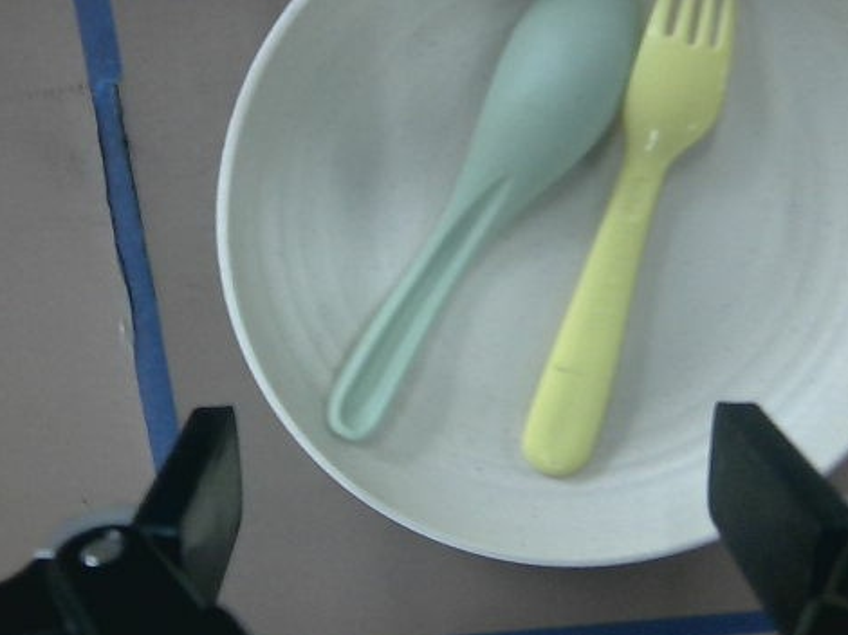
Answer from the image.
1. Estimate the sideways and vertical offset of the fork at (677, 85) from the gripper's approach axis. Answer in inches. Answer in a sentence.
Move 2.2 inches right and 2.4 inches up.
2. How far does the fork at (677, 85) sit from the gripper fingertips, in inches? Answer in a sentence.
It measures 4.5 inches.
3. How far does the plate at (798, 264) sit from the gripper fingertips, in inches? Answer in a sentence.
It measures 5.8 inches.
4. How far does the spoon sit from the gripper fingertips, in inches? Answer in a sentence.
It measures 4.2 inches.
